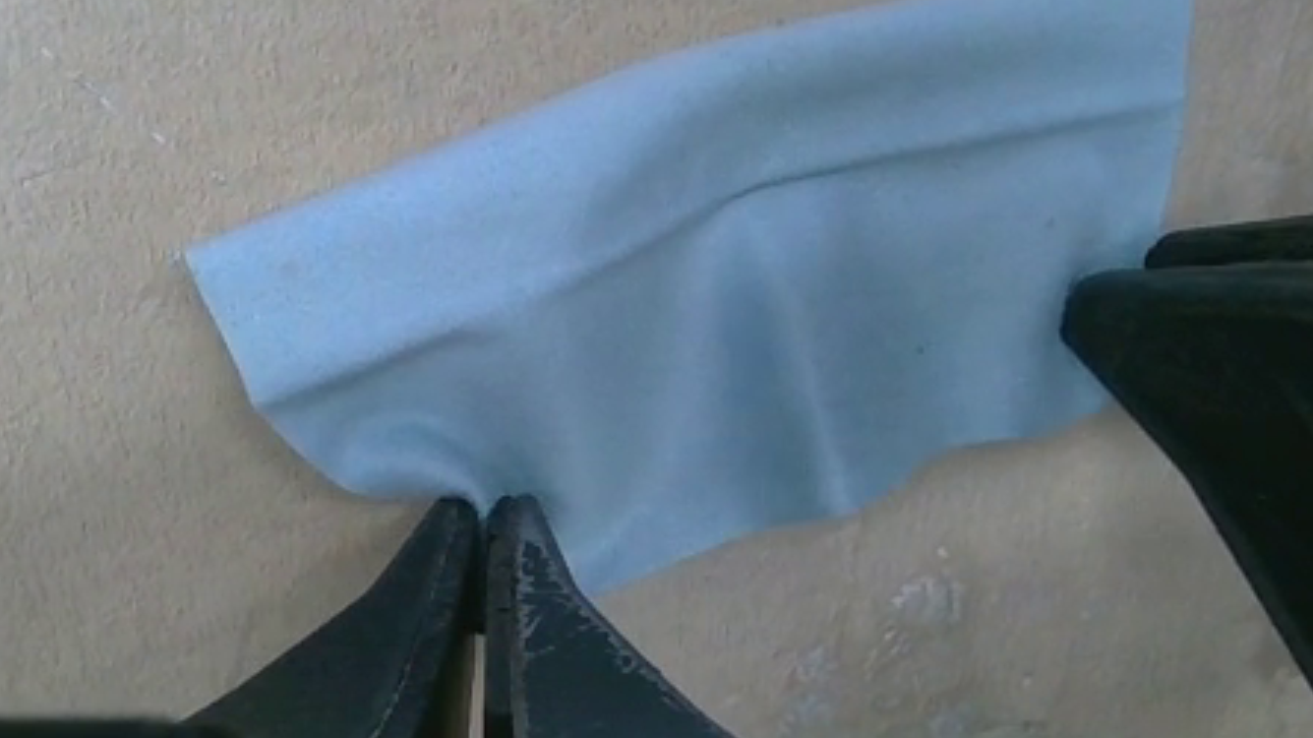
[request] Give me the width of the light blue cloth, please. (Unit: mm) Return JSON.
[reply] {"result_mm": 69}
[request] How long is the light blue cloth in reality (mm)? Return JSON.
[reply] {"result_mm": 132}
